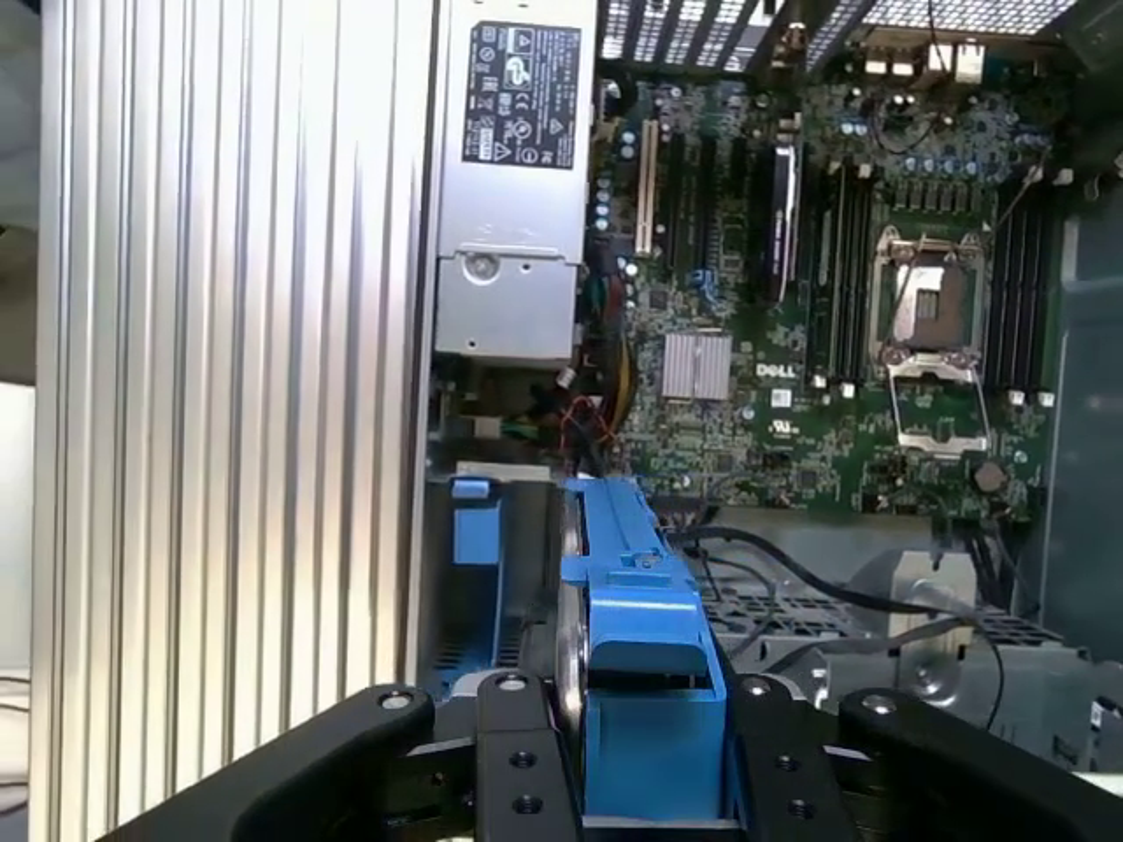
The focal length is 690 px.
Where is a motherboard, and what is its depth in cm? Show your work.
Pixel: (836, 253)
Endpoints: (816, 509), (830, 85)
Size in the image = sqrt((830 - 816)^2 + (509 - 85)^2) = 424 px
True size ≈ 28.6 cm
Depth = focal length * true size / size in the image = 690 * 28.6 / 424 = 46.5 cm
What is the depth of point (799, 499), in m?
0.469
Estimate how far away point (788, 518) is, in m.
0.474
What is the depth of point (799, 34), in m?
0.390
